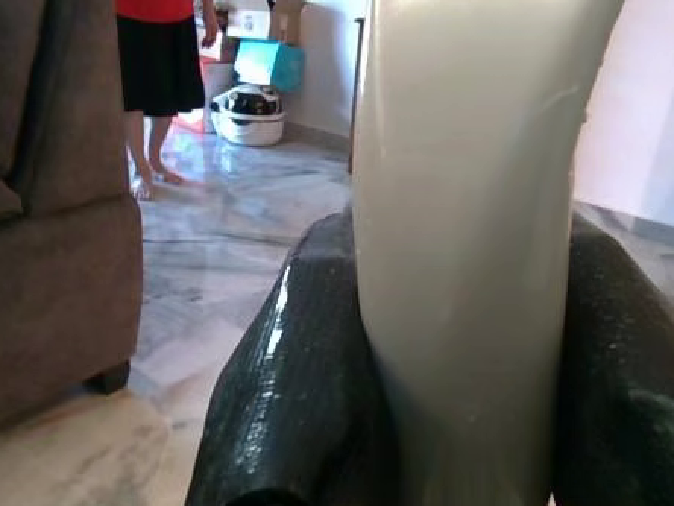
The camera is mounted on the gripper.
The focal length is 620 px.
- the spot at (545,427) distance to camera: 64 millimetres
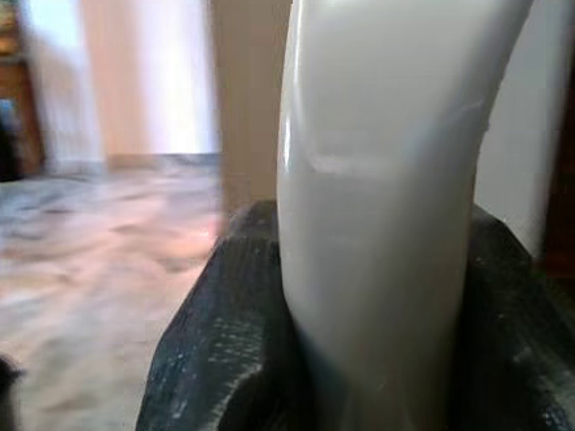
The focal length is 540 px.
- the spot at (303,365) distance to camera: 59 millimetres
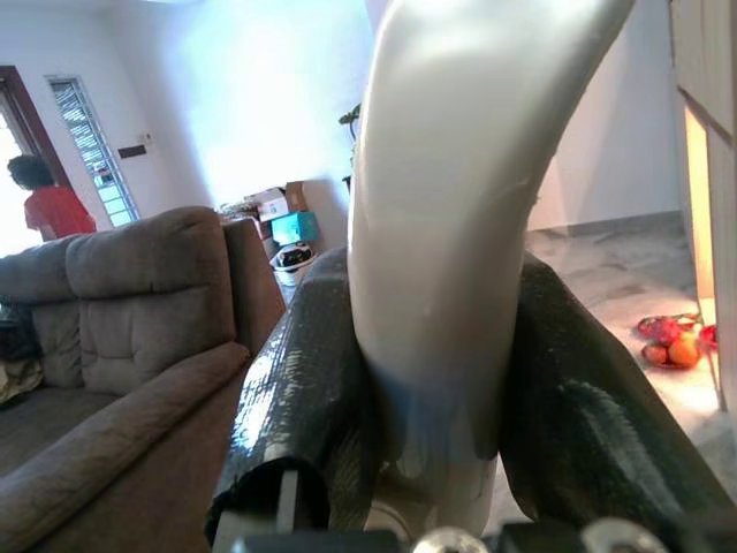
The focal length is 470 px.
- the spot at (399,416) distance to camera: 63 millimetres
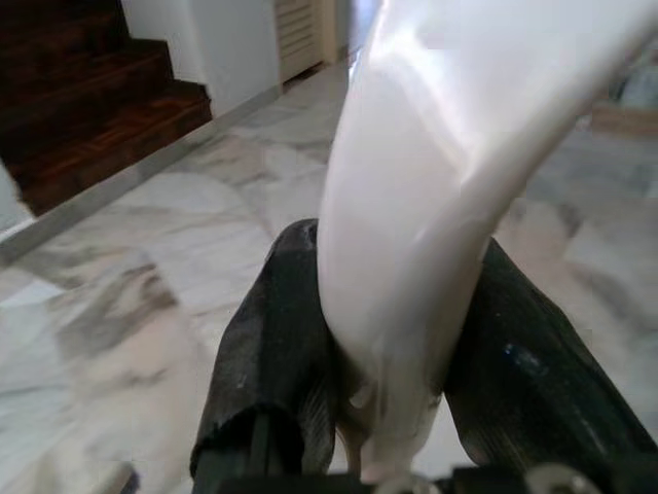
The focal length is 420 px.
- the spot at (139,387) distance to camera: 958 millimetres
